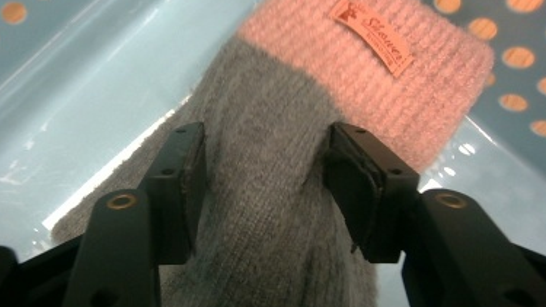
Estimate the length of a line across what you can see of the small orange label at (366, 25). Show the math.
Real span ≈ 3.6 cm
Endpoints: (339, 0), (408, 65)
Span in pixels = √((408 − 339)² + (65 − 0)²) = 95 px
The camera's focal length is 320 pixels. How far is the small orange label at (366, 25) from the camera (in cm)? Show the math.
Distance = focal length × real span / span in pixels = 320 × 3.6 / 95 = 12.1 cm
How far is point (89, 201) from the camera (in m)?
0.135
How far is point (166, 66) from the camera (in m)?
0.146
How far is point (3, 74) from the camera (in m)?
0.136
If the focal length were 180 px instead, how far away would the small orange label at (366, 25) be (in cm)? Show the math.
Distance = focal length × real span / span in pixels = 180 × 3.6 / 95 = 6.8 cm
